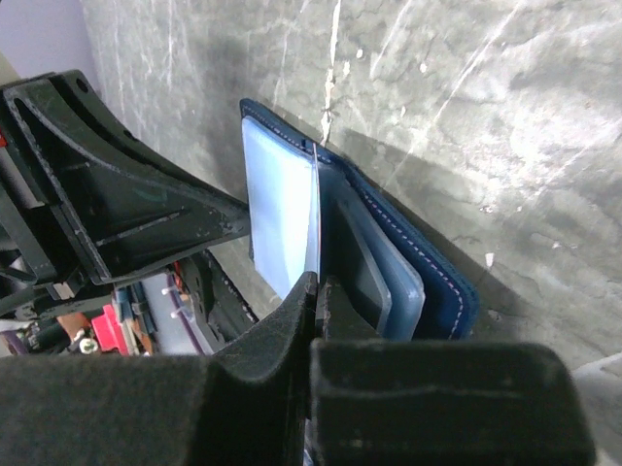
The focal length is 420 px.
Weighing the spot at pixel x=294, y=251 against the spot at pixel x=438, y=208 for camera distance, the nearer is the spot at pixel x=438, y=208.
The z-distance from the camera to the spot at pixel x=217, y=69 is 0.240 meters.
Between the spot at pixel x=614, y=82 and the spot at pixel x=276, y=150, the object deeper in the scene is the spot at pixel x=276, y=150.
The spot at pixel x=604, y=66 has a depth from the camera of 0.081 meters.
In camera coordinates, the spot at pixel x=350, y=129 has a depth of 0.156 meters.
